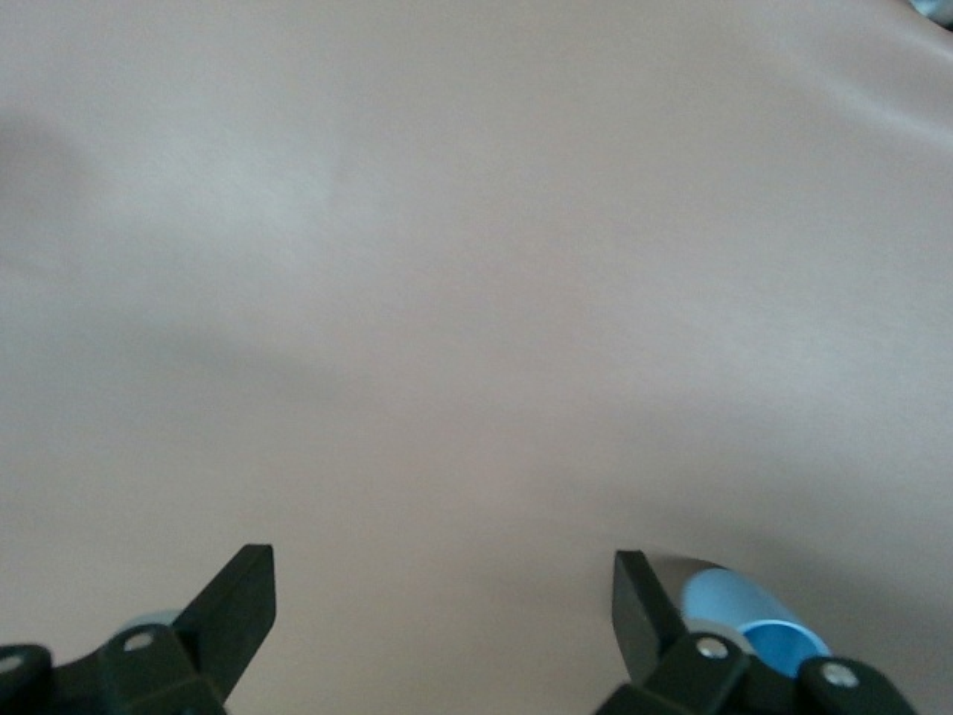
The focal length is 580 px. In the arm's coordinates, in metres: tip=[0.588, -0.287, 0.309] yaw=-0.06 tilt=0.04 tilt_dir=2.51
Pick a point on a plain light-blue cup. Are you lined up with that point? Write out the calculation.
Plain light-blue cup: pixel (716, 595)
Where the gripper would land: (483, 415)
Gap right in the picture: about 0.173 m
Gap up in the picture: about -0.129 m
Picture right, in the arm's axes = (cos(yaw), sin(yaw)) = (cos(-0.06), sin(-0.06)) = (0.998, -0.060)
Picture up, in the arm's axes = (-sin(yaw), cos(yaw)) = (0.060, 0.998)
Move = gap right * picture right + gap up * picture up = 0.173 * (0.998, -0.060) + (-0.129) * (0.060, 0.998) = (0.165, -0.139) m
New position = tip + move = (0.588, -0.287) + (0.165, -0.139) = (0.753, -0.426) m
Distance to move = sqrt(0.165^2 + (-0.139)^2) = 0.216 m
Lined up (within 0.02 m)? 0.216 >= 0.02, so no
